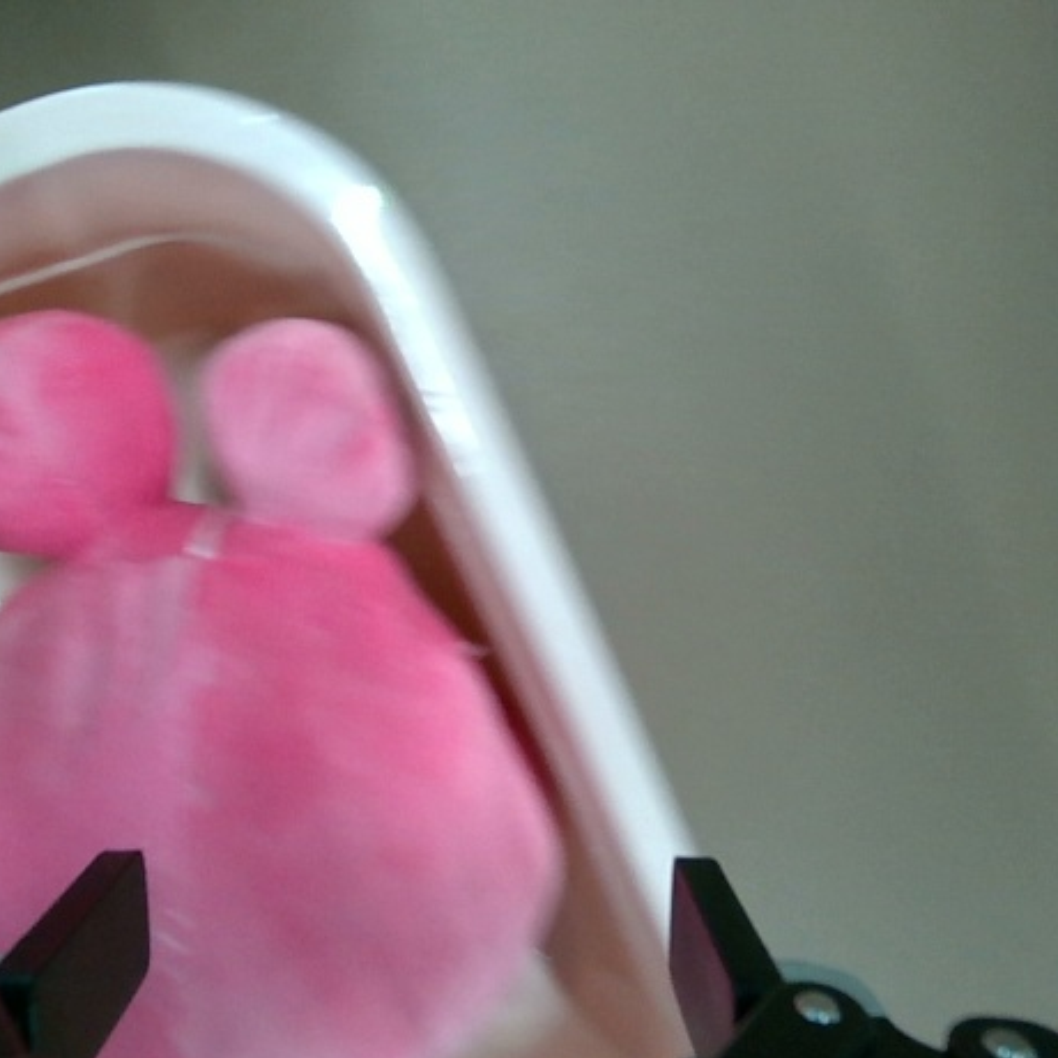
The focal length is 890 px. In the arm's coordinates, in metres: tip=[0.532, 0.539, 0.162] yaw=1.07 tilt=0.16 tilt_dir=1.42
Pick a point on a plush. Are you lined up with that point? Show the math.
Plush: pixel (224, 691)
Going straight down, the gripper lands at: (406, 821)
Error right in the picture ≈ -0.038 m
Error up in the picture ≈ 0.029 m
Picture right, in the arm's axes = (cos(yaw), sin(yaw)) = (cos(1.07), sin(1.07)) = (0.480, 0.877)
Picture up, in the arm's axes = (-sin(yaw), cos(yaw)) = (-0.877, 0.480)
Move = error right · picture right + error up · picture up = -0.038 · (0.480, 0.877) + 0.029 · (-0.877, 0.480) = (-0.044, -0.019) m
New position = tip + move = (0.532, 0.539) + (-0.044, -0.019) = (0.488, 0.520) m
Length of the move = √((-0.044)² + (-0.019)²) = 0.048 m
Lined up (within 0.02 m)? 0.048 ≥ 0.02, so no
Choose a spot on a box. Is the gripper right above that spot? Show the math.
Box: pixel (187, 217)
Going straight down, the gripper lands at: (406, 821)
Error right in the picture ≈ -0.049 m
Error up in the picture ≈ 0.141 m
Picture right, in the arm's axes = (cos(yaw), sin(yaw)) = (cos(1.07), sin(1.07)) = (0.480, 0.877)
Picture up, in the arm's axes = (-sin(yaw), cos(yaw)) = (-0.877, 0.480)
Move = error right · picture right + error up · picture up = -0.049 · (0.480, 0.877) + 0.141 · (-0.877, 0.480) = (-0.147, 0.025) m
New position = tip + move = (0.532, 0.539) + (-0.147, 0.025) = (0.385, 0.564) m
Length of the move = √((-0.147)² + 0.025²) = 0.149 m
Lined up (within 0.02 m)? 0.149 ≥ 0.02, so no
